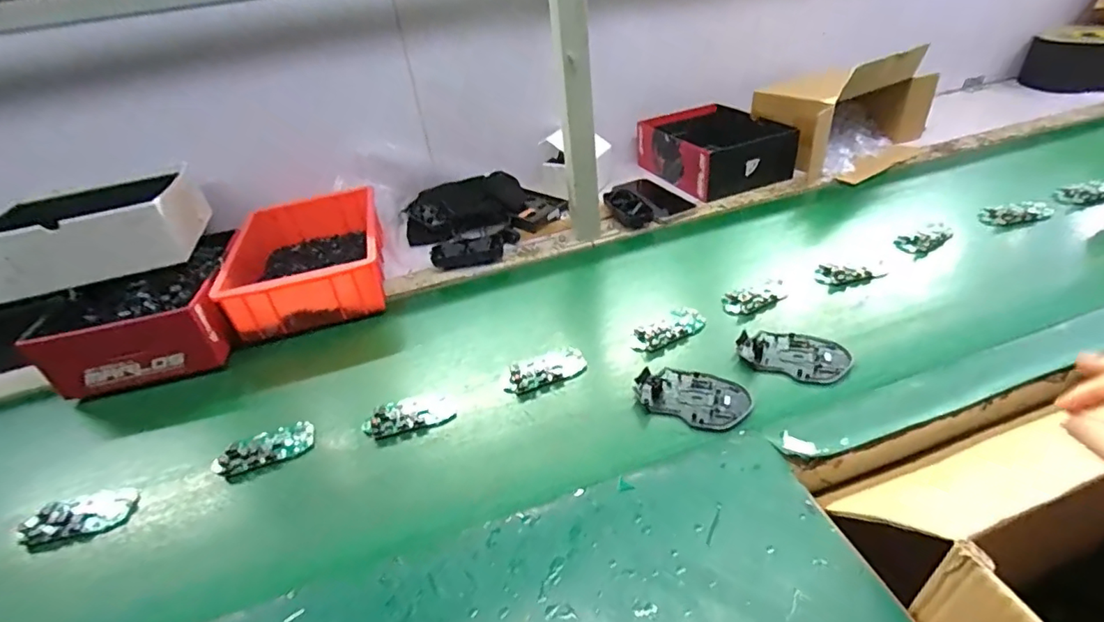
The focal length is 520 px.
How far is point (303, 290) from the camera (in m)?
0.755
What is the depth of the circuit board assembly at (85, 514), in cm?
50.2
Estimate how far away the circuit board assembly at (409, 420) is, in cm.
57.1
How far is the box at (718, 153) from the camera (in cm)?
97.6
